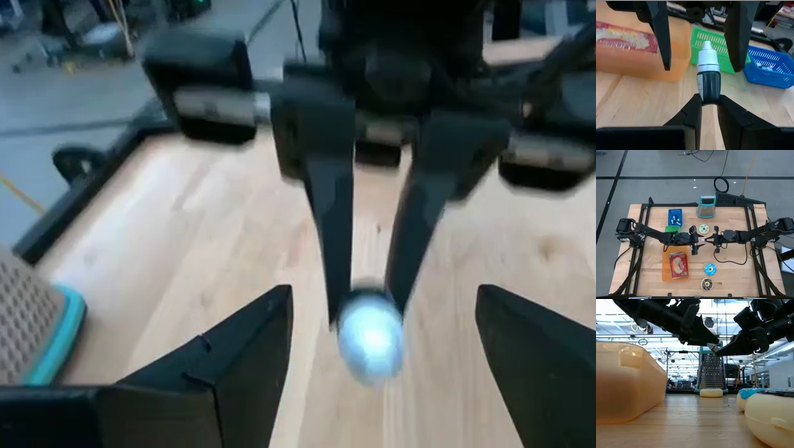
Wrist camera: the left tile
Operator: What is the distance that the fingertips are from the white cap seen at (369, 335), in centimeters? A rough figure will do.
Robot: 1 cm
